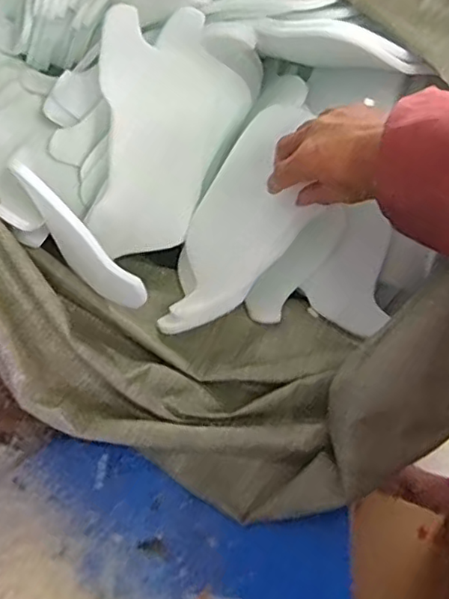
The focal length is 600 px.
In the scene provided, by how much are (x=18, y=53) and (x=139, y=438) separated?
0.472 metres

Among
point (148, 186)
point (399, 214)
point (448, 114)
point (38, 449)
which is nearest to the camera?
point (448, 114)

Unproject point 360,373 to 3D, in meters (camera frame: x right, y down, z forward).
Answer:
(0.104, 0.054, 0.467)

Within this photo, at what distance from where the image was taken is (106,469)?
0.532m

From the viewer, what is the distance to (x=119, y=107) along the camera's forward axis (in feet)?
1.803

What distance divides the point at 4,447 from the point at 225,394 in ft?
0.658

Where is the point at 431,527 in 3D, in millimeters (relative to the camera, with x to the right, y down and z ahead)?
(176, 190, 540)

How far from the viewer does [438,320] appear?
44.9 centimetres

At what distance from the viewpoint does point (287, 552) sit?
49.7 cm

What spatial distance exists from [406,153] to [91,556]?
390 mm

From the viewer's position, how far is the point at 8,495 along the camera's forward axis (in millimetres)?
529

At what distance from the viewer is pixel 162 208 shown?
0.621 metres

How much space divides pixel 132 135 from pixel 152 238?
0.109m

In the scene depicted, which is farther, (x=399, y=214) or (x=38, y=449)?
(x=38, y=449)

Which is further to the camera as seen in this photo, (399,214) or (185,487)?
(185,487)

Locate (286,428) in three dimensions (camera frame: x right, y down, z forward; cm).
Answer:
(5.0, 10.0, 49.5)

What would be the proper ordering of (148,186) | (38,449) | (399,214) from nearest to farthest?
1. (399,214)
2. (38,449)
3. (148,186)

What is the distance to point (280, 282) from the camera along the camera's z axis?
1.956 ft

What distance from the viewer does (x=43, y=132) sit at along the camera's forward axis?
60.6 centimetres

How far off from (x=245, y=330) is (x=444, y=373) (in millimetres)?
188

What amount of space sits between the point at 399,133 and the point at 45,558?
0.422 m

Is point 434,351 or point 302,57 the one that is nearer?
point 434,351

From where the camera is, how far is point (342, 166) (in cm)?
43.4
